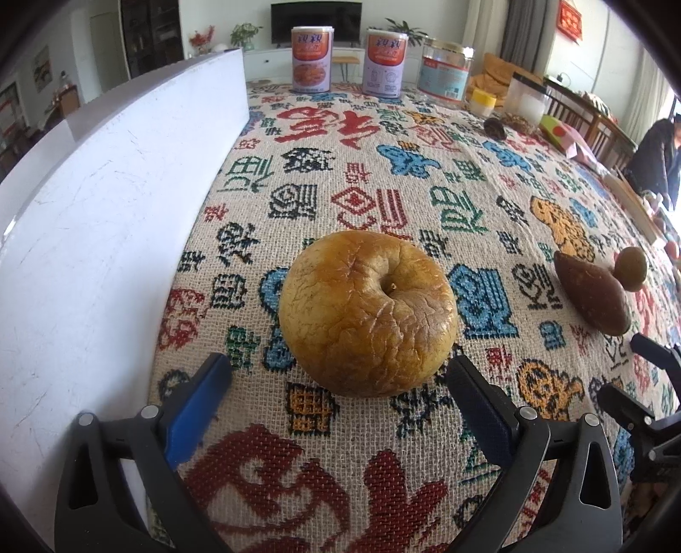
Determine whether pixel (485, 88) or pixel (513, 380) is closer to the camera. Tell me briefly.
Looking at pixel (485, 88) and pixel (513, 380), what sits nearer the lens is pixel (513, 380).
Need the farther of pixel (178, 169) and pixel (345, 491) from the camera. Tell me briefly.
Ranking pixel (178, 169) and pixel (345, 491) by depth, the farther comes out as pixel (178, 169).
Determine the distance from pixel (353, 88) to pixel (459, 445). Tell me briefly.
The distance separating pixel (353, 88) and pixel (459, 445) is roughly 49.7 centimetres.
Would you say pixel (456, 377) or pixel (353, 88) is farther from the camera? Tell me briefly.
Ranking pixel (456, 377) and pixel (353, 88) by depth, the farther comes out as pixel (353, 88).
